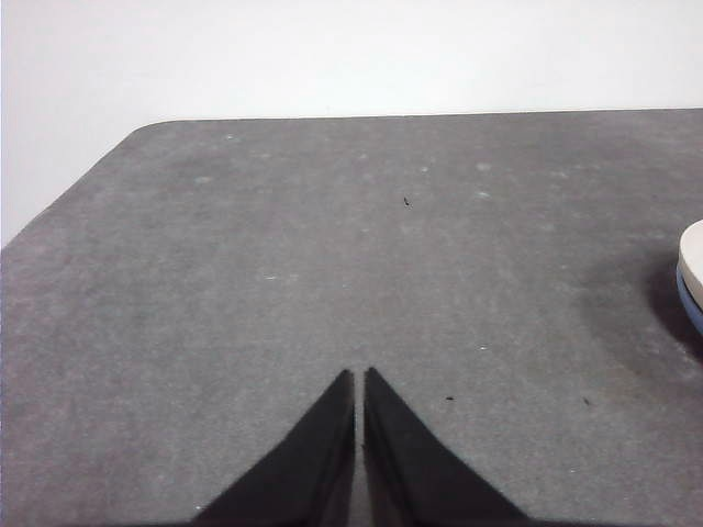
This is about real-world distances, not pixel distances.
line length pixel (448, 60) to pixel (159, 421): 57.7 cm
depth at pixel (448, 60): 66.2 cm
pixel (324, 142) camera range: 61.8 cm
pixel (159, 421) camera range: 26.0 cm
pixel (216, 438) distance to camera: 25.0 cm
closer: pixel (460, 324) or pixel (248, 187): pixel (460, 324)
